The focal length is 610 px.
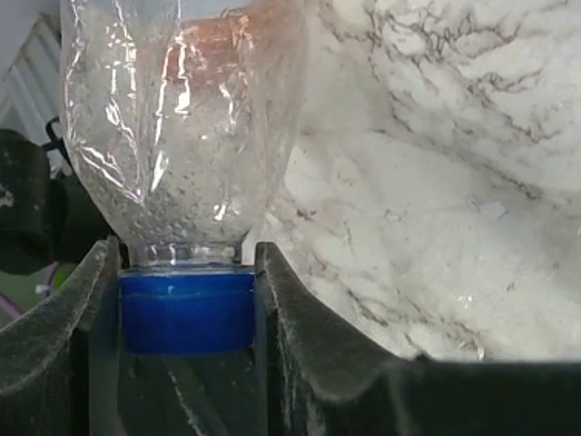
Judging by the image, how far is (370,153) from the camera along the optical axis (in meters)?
0.354

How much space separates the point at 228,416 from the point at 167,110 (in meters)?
0.301

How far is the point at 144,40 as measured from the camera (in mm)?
131

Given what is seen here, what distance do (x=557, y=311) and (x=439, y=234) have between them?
0.065 meters

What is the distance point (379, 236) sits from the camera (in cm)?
34.4

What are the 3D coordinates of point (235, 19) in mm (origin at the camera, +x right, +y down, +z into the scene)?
(-12, -45, 133)

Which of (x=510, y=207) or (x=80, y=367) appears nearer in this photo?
(x=80, y=367)

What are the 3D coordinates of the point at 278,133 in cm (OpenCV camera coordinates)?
(-0.3, -2.0, 14.1)

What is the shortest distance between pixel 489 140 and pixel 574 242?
0.208 ft

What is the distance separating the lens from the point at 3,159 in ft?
1.215

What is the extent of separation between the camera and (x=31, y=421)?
0.225 feet

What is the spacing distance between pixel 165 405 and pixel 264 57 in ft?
1.115

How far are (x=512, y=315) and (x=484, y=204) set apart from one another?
0.178 feet

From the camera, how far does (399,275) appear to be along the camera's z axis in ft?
1.096

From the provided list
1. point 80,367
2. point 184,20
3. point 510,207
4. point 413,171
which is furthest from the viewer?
point 413,171

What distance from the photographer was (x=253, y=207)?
13.8 centimetres

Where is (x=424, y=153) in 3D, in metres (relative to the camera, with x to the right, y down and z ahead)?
(0.072, -0.035, 0.334)

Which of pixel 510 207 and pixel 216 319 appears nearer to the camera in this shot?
pixel 216 319

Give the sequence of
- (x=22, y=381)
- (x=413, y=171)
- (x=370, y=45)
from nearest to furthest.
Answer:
(x=22, y=381), (x=413, y=171), (x=370, y=45)

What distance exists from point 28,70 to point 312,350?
0.636m

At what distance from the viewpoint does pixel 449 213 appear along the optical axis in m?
0.322

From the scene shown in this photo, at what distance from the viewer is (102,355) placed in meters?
0.108

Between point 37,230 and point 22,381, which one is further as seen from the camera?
point 37,230
